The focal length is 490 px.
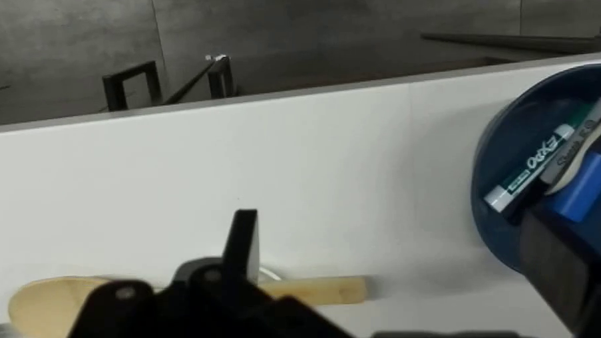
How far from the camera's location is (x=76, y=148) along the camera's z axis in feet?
1.302

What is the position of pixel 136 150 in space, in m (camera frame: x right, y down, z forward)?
(-0.135, -0.015, 0.401)

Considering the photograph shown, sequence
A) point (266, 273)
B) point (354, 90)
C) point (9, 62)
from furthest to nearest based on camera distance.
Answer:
point (9, 62) → point (266, 273) → point (354, 90)

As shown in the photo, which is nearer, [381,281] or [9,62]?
[381,281]

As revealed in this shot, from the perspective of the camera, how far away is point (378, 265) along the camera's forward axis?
45.1 centimetres

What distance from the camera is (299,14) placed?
4.070ft

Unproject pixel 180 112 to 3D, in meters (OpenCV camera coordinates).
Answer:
(-0.098, -0.046, 0.395)

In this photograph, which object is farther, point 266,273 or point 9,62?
point 9,62

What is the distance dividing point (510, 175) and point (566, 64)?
0.328 feet

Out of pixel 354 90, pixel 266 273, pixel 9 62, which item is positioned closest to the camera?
pixel 354 90

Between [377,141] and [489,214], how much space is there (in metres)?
0.108

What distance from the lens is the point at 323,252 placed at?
44.2 centimetres

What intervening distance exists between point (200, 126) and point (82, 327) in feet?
1.023

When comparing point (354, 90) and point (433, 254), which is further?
point (433, 254)

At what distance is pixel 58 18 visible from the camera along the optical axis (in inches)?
46.45

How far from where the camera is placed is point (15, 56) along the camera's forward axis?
119.9 cm

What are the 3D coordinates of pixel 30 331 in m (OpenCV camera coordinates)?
(-0.230, 0.139, 0.417)

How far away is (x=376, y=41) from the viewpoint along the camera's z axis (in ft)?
4.215

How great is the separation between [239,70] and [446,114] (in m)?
0.923

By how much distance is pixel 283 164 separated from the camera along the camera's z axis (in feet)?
1.361

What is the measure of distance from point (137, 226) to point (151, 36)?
0.909 meters

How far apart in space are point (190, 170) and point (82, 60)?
962 millimetres

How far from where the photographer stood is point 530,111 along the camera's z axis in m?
0.389
